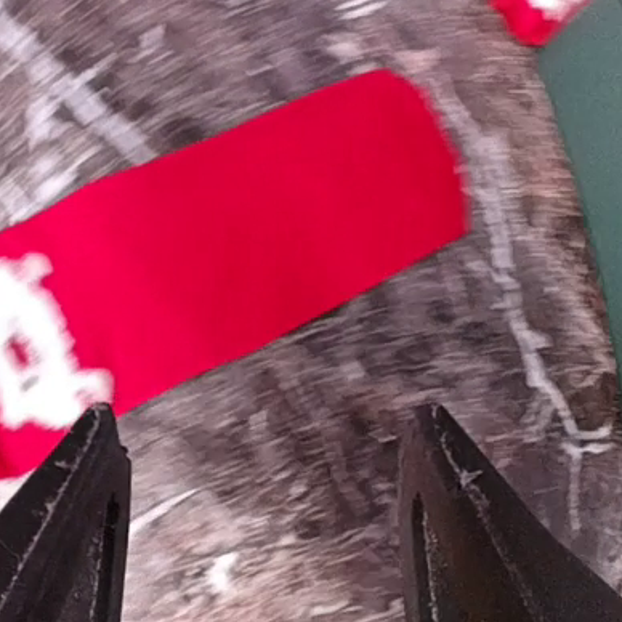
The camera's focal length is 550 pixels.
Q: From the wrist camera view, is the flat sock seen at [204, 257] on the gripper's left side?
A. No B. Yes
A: B.
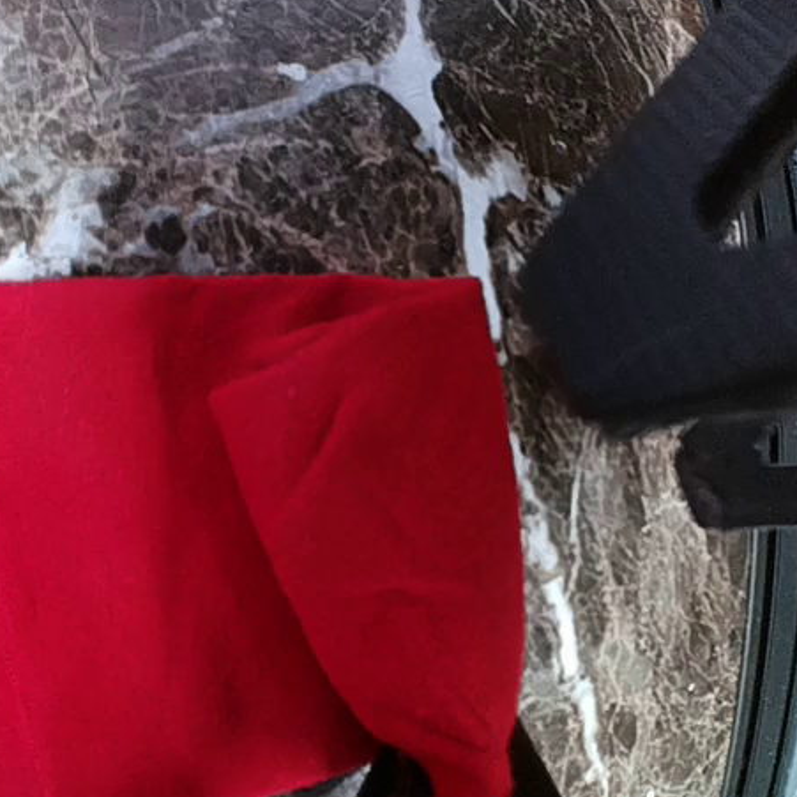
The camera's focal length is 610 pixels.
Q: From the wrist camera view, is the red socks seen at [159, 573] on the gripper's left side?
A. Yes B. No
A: A.
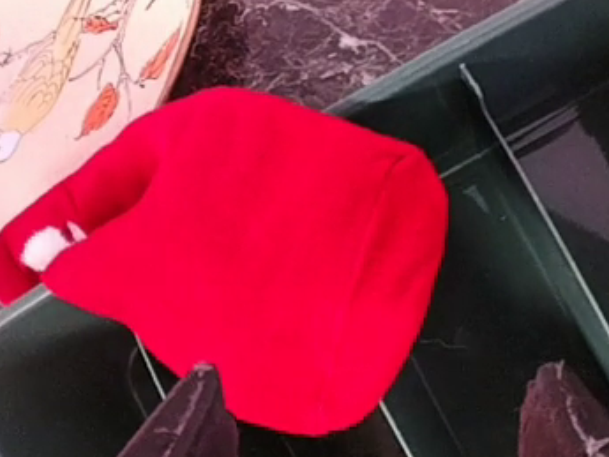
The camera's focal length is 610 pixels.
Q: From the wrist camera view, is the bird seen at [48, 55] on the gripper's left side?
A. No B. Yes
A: B.
